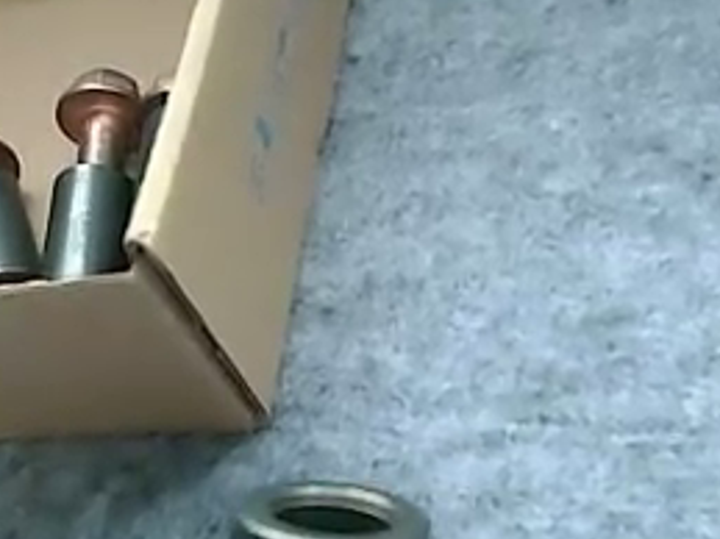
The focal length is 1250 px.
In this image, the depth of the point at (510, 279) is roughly 231 mm.
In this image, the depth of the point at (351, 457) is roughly 219 mm.
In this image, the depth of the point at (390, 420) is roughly 221 mm.
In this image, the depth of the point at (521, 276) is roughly 231 mm.
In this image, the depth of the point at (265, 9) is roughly 239 mm.
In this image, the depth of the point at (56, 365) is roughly 218 mm.
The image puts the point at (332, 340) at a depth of 236 mm.
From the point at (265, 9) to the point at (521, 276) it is 69 mm.
